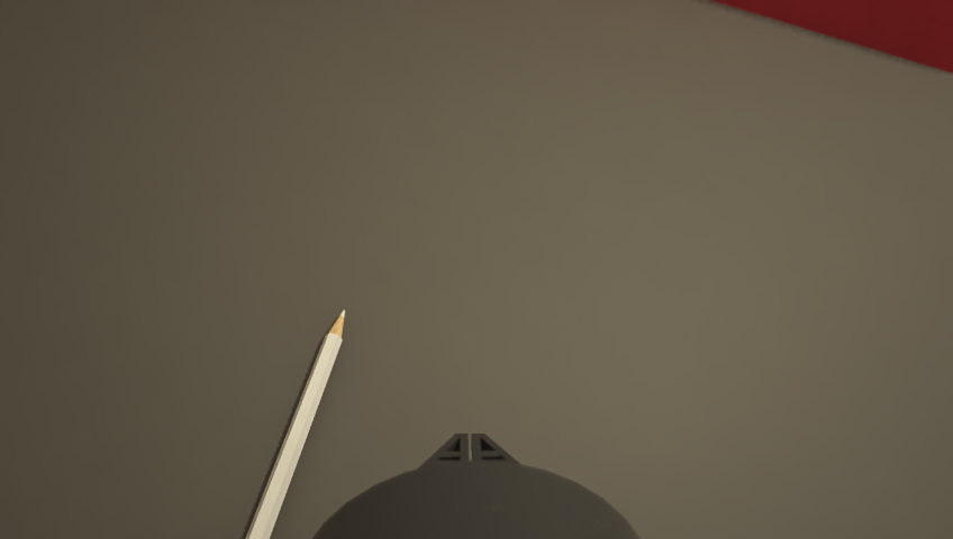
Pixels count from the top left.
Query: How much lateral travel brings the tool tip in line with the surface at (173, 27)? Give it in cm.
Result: 18.5 cm left
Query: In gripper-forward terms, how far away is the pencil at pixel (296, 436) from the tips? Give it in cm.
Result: 4.6 cm
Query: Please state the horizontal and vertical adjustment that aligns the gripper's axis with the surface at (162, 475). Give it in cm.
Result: 10.5 cm left, 3.7 cm down
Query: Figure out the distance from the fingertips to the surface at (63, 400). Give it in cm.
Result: 15.7 cm
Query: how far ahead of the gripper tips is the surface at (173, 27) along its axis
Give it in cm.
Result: 26.3 cm
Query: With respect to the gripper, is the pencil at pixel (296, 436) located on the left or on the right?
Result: left
